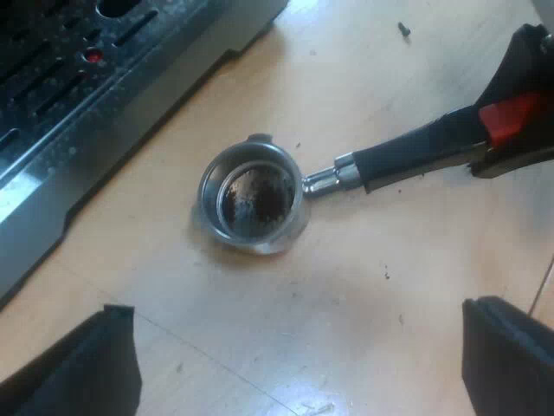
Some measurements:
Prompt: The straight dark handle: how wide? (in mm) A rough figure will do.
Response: ~24 mm.

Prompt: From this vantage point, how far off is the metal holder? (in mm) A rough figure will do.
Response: ~316 mm.

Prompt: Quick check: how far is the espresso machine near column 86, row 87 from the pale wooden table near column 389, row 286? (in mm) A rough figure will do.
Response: ~204 mm.

